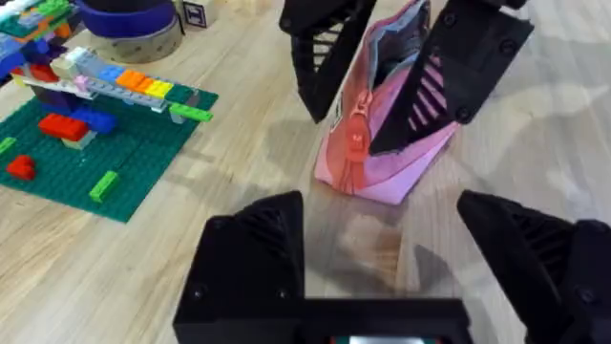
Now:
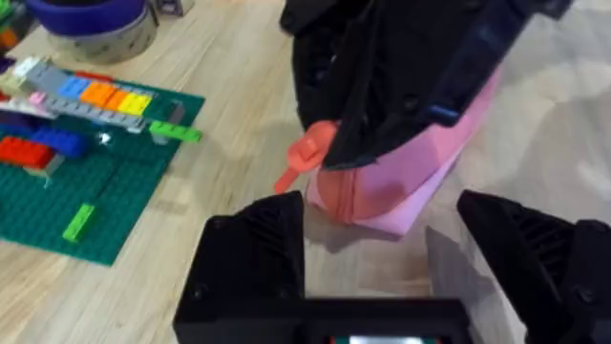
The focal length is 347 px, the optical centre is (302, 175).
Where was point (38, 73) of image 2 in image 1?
[85, 59]
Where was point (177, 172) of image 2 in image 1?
[188, 153]
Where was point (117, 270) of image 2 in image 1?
[132, 226]
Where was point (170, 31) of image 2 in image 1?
[194, 39]
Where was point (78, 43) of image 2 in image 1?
[115, 43]
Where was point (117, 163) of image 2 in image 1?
[139, 142]
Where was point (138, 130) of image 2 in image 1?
[160, 110]
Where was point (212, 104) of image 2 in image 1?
[224, 100]
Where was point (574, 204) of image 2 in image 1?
[540, 202]
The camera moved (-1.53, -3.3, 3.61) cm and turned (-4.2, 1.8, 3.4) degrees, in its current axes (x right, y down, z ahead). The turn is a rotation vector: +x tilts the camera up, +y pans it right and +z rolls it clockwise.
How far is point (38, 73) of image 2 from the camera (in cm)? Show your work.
Same point in image 1: (85, 59)
Lens distortion: small
Without the rotation = (85, 59) rotated by (4.2, -1.8, -3.4) degrees = (56, 41)
Shift in y = 41 - 73 = -32 px
Pixels from centre = 41 - 175 = -134 px
Depth = (focal length × move down - pixels from centre × move ahead) / shift = (347 × (-3.3) - (-134) × 3.61) / (-32) = (-1145.1 - (-483.74)) / (-32) = -661.36 / (-32) = 20.7 cm
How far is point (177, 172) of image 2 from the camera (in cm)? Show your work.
Same point in image 1: (188, 153)
Lens distortion: small
Without the rotation = (188, 153) rotated by (4.2, -1.8, -3.4) degrees = (173, 134)
Shift in y = 134 - 172 = -38 px
Pixels from centre = 134 - 175 = -41 px
Depth = (focal length × move down - pixels from centre × move ahead) / shift = (347 × (-3.3) - (-41) × 3.61) / (-38) = (-1145.1 - (-148.01)) / (-38) = -997.09 / (-38) = 26.2 cm
